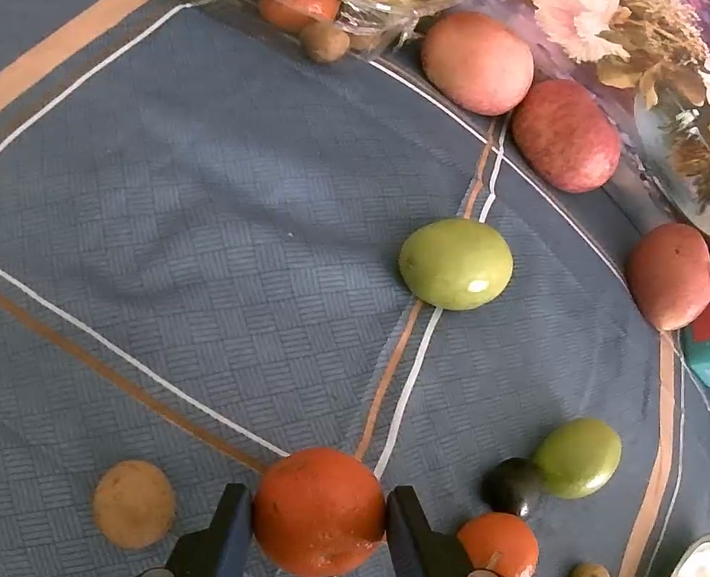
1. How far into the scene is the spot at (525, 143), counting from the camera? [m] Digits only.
0.27
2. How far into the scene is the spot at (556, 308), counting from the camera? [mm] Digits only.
234
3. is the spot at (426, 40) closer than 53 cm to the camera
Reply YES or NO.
YES
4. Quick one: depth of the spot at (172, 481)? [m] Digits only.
0.12
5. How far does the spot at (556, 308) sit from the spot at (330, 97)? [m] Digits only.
0.17
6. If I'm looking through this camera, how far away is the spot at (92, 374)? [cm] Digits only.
13
